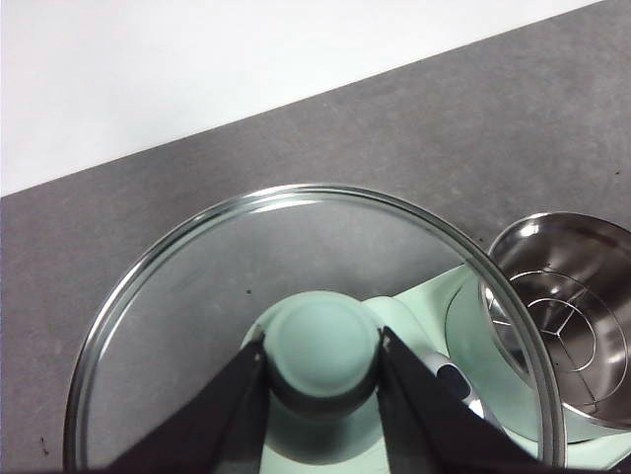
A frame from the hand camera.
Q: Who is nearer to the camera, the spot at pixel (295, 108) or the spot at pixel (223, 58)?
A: spot at pixel (223, 58)
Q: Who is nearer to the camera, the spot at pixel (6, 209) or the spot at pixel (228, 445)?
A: spot at pixel (228, 445)
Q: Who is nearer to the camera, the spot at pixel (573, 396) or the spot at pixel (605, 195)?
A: spot at pixel (573, 396)
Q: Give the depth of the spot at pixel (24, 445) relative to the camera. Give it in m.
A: 0.368
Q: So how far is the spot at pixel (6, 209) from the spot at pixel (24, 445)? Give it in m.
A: 0.253
